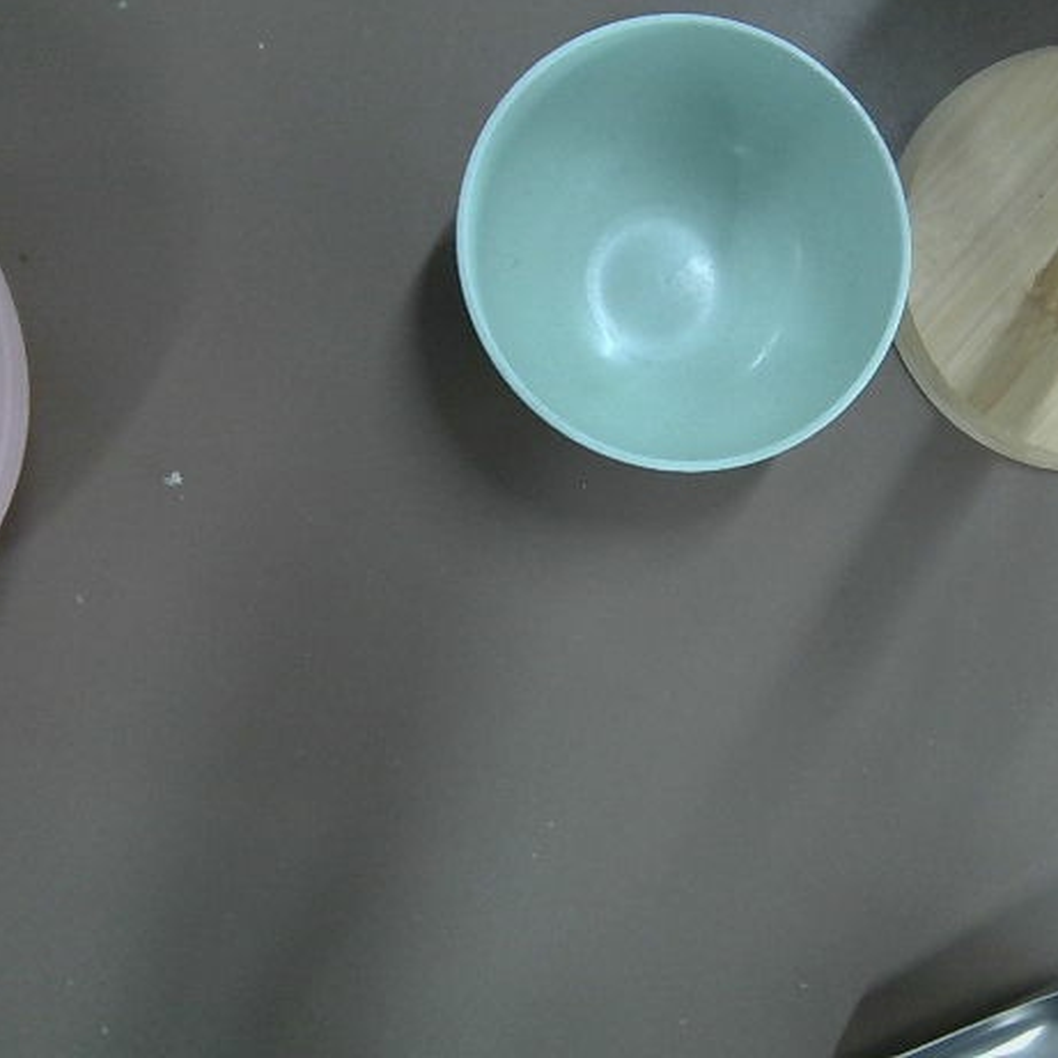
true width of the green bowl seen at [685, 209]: 13.3cm
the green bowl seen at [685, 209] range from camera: 35.5cm
